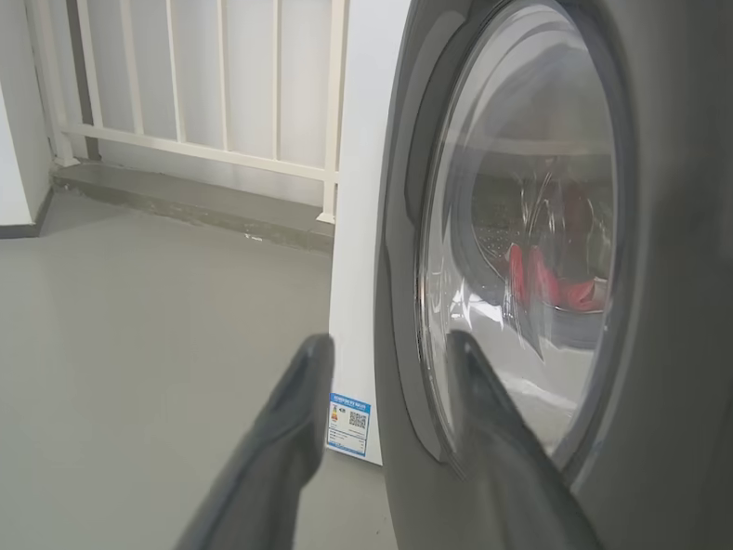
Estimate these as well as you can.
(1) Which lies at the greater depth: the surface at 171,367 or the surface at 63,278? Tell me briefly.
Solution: The surface at 63,278, by depth.
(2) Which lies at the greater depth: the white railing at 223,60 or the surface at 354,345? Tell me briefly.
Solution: The white railing at 223,60, by depth.
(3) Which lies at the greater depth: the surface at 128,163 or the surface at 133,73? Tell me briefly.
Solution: The surface at 128,163, by depth.
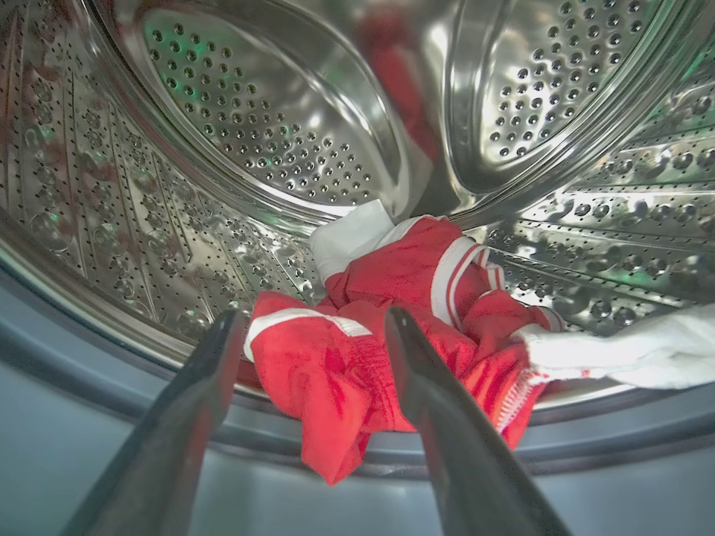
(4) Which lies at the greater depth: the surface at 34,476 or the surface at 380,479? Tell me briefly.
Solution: The surface at 380,479, by depth.
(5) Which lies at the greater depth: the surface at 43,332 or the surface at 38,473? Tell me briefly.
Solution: The surface at 43,332, by depth.
